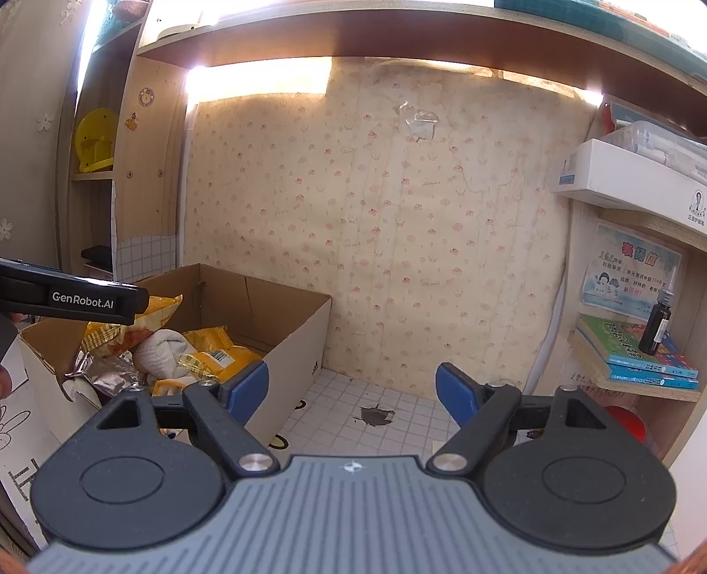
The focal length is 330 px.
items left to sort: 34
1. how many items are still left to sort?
34 items
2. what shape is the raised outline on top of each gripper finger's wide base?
Round, roughly an oval from this angle
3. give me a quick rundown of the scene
A dark gripper with two open jaws faces a tabletop with a papered wall behind it. On the left is an open cardboard box holding yellow and silver packets and a whitish fabric-like bundle. Shelves on the right hold books, a small dark bottle and a white box.
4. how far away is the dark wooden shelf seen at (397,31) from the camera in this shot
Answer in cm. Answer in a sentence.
In this image, the depth of the dark wooden shelf seen at (397,31) is roughly 25.3 cm.
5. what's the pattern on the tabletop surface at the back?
It has a grid of thin lines on a white background.
